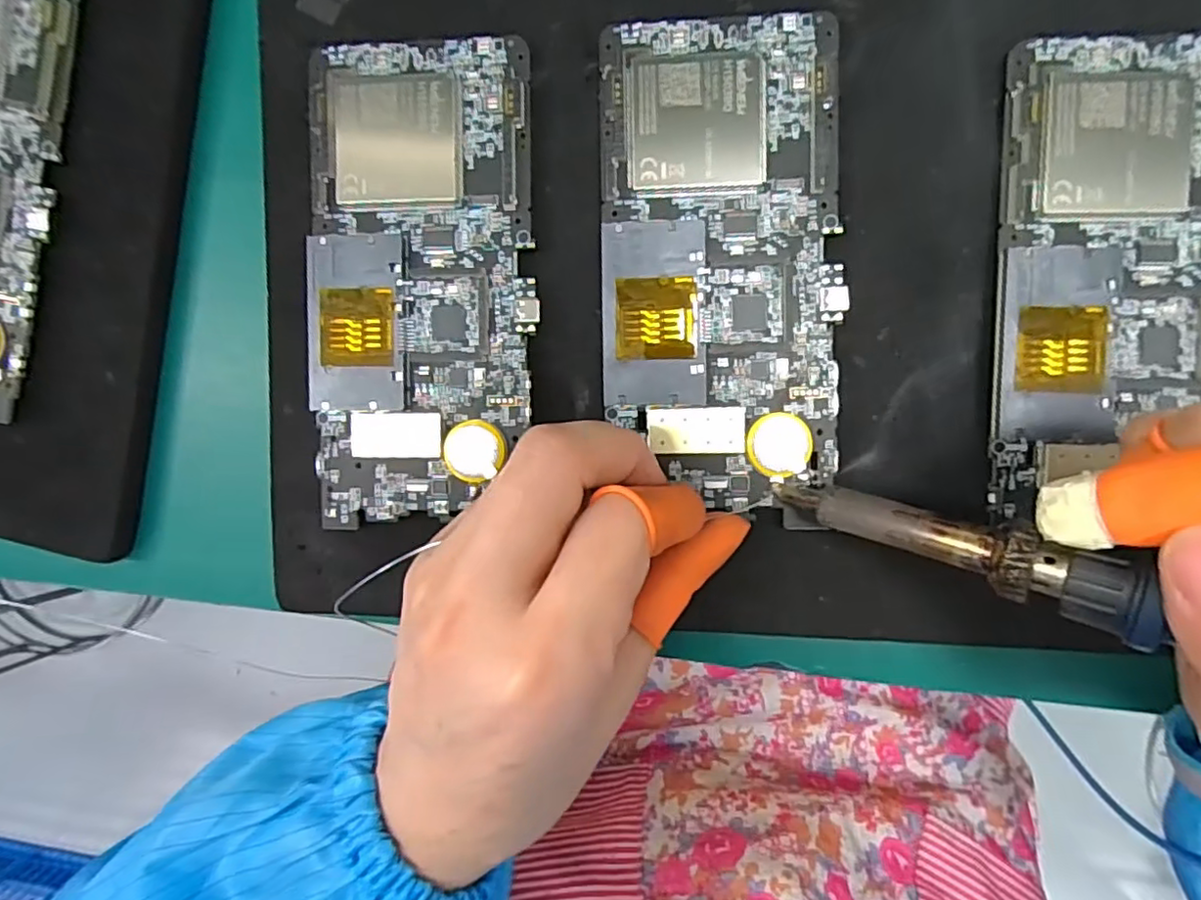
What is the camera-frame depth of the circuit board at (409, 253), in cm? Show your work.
Edge pixels: (422, 40), (422, 513)
Real size parallel to the image plane ≈ 15.3 cm
Size in pixels = 513 - 40 = 473 px
Focal length ≈ 630 px
Depth = focal length × real size / size in pixels = 630 × 15.3 / 473 = 20.4 cm
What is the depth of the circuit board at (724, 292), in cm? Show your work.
Edge pixels: (717, 18), (730, 511)
Real size parallel to the image plane ≈ 15.2 cm
Size in pixels = √((730 - 717)² + (511 - 18)²) = 493 px
Depth = focal length × real size / size in pixels = 630 × 15.2 / 493 = 19.4 cm
